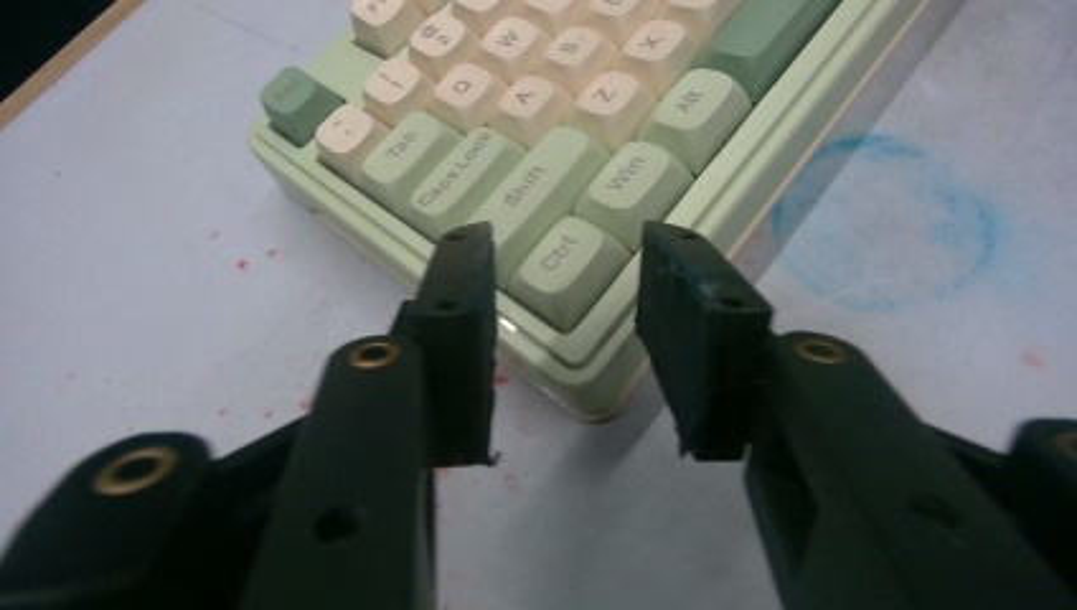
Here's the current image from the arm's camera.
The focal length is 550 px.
How wide is the Ctrl key where the fingers would close on it? -> About 21 millimetres.
depth of the Ctrl key -> About 115 millimetres.
